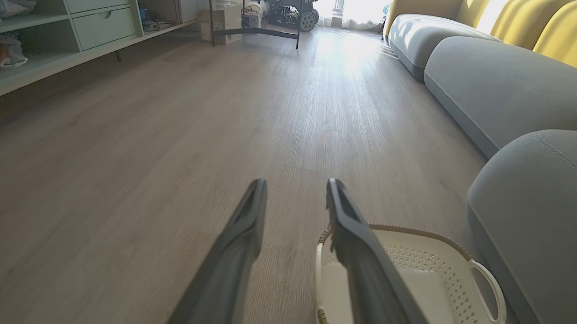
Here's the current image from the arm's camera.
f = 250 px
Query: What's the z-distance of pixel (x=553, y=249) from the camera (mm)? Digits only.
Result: 399
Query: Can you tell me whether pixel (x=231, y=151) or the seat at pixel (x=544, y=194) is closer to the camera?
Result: seat at pixel (x=544, y=194)
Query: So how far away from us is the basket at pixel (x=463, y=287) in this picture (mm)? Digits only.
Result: 456
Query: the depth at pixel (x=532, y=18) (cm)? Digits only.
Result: 145.0
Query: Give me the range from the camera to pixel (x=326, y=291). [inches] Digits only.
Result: 19.0
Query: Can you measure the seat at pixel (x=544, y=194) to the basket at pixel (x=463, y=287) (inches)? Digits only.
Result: 9.2
